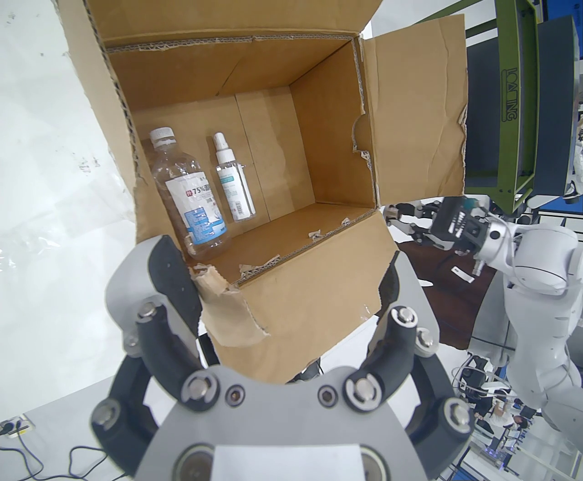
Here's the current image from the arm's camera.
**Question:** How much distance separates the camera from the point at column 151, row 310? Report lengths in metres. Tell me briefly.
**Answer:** Looking through the camera, the point at column 151, row 310 is about 0.073 metres away.

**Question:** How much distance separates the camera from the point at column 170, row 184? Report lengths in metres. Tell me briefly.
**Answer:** Looking through the camera, the point at column 170, row 184 is about 0.270 metres away.

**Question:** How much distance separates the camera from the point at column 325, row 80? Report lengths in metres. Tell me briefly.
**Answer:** Looking through the camera, the point at column 325, row 80 is about 0.318 metres away.

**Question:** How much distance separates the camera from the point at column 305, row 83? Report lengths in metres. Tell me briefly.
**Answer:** Looking through the camera, the point at column 305, row 83 is about 0.350 metres away.

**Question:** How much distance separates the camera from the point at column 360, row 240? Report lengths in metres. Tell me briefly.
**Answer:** Looking through the camera, the point at column 360, row 240 is about 0.309 metres away.

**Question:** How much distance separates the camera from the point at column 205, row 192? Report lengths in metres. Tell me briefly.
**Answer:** Looking through the camera, the point at column 205, row 192 is about 0.293 metres away.

